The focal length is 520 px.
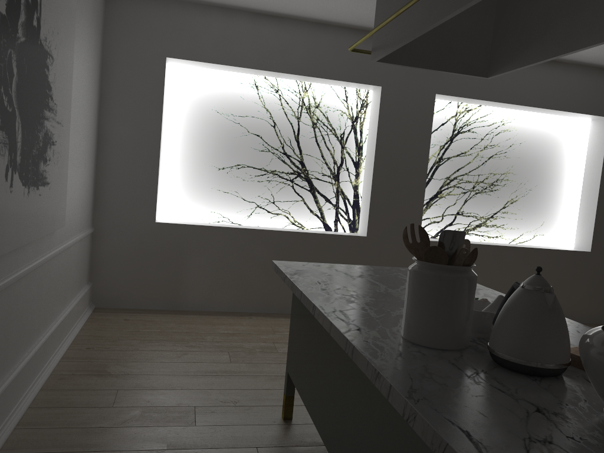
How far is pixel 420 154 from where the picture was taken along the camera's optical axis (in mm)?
4486

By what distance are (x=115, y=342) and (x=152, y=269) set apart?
0.92m

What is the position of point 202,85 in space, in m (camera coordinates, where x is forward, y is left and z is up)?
(4.43, 0.84, 1.19)

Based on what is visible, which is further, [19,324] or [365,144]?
[365,144]

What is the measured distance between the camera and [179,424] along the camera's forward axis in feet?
7.51

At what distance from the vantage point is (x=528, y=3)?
1.48 m

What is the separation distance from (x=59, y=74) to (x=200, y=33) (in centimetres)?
172

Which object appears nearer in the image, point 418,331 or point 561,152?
point 418,331

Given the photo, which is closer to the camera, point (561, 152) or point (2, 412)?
point (2, 412)

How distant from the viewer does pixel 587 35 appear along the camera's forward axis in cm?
125

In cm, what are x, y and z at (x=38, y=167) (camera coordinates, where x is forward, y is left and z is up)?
(226, 114, 25)

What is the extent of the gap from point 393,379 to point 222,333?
8.98 feet

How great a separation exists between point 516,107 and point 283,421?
3694mm

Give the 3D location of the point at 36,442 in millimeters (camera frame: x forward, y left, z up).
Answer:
(2043, 1038, -842)

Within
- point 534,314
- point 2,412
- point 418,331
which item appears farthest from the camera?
point 2,412

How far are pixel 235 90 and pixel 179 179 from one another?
0.90m

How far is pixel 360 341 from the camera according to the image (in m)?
1.30

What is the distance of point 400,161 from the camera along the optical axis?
4.45 m

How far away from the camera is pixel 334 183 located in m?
4.77

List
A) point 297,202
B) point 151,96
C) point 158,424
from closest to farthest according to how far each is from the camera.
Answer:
1. point 158,424
2. point 151,96
3. point 297,202

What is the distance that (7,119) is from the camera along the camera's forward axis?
1836 millimetres

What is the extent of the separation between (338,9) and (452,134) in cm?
179

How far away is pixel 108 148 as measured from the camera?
3.94 meters
